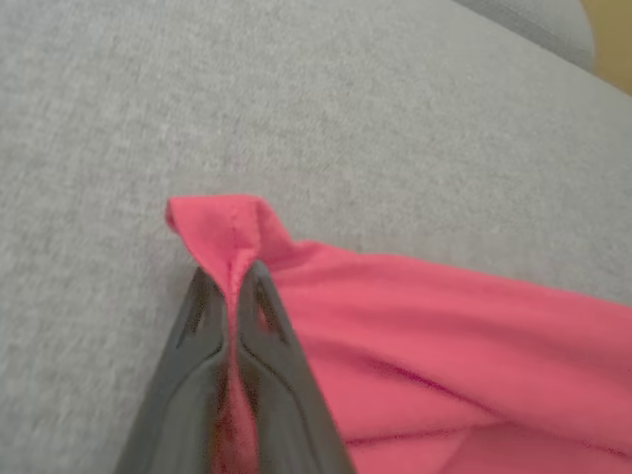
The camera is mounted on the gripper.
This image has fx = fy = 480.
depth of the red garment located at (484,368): 0.121 m
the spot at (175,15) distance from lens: 0.151 m
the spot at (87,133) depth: 0.110 m
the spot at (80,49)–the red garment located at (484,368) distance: 0.133 m
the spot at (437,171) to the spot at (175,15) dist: 0.103 m
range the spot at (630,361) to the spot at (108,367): 0.130 m
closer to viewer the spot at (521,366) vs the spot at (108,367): the spot at (108,367)
